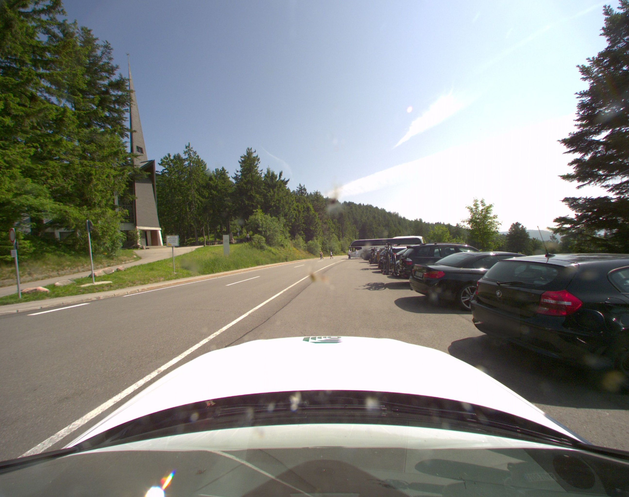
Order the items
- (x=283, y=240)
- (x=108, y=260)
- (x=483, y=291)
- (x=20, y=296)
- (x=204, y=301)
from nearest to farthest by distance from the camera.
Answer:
(x=483, y=291) → (x=204, y=301) → (x=20, y=296) → (x=108, y=260) → (x=283, y=240)

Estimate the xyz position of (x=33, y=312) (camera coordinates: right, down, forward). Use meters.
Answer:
(-8.98, 2.03, 7.42)

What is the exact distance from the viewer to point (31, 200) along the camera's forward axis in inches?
507

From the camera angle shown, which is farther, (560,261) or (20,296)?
(20,296)

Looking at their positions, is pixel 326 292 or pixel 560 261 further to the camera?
pixel 326 292

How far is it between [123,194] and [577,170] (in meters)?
34.7

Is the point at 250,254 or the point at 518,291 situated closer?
the point at 518,291

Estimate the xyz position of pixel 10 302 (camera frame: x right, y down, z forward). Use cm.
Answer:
(-1171, 208, 894)

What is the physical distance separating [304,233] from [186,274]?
5406 centimetres

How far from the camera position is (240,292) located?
29.4 feet

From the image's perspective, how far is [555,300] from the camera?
264cm

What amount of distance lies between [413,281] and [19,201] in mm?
19434

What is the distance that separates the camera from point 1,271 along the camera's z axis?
12680 mm

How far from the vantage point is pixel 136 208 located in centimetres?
3389

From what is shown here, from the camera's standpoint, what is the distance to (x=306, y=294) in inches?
314

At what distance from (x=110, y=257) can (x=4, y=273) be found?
7305 mm

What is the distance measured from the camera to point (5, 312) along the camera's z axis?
7418mm

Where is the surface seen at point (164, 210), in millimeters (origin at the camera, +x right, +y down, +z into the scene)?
(-32955, -7684, 50347)

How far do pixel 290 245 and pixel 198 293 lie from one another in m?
43.1

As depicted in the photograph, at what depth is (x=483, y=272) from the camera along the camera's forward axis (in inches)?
147

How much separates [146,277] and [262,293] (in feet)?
34.6

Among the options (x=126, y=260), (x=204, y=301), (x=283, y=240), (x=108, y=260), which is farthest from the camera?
(x=283, y=240)

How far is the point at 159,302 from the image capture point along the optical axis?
781 cm
